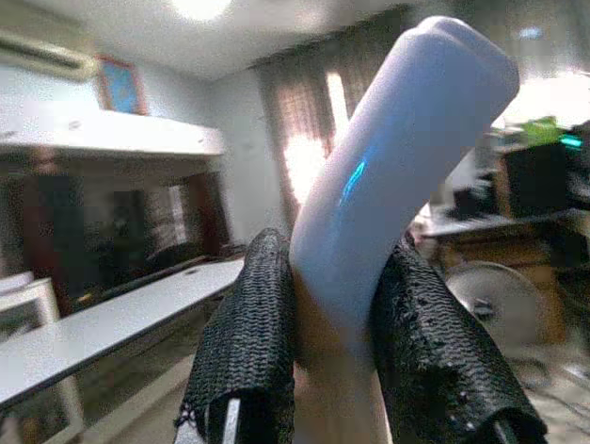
Find the distance between the point at (420, 44) and the camera. In centimeters, please. Use a full sentence.
Along the camera's viewing axis, the point at (420, 44) is 7.0 cm out.
Tell me the distance from the camera to the point at (342, 313). In centimeters, please. Use a full sentence.
The distance from the camera to the point at (342, 313) is 7.7 cm.
What depth does the camera see the point at (401, 151) at in centimeters? Use a full sentence.
The point at (401, 151) lies at roughly 7.2 cm from the camera.
i need the depth for the point at (392, 119)
In centimeters, please. Use a full sentence.
In this image, the depth of the point at (392, 119) is roughly 7.2 cm.
Depth estimate for the point at (417, 267), please. In centimeters, please. Use a full sentence.
Looking through the camera, the point at (417, 267) is about 7.6 cm away.
Find the depth of the point at (441, 27). In centimeters, please. Use a full sentence.
The range from the camera to the point at (441, 27) is 7.1 cm.
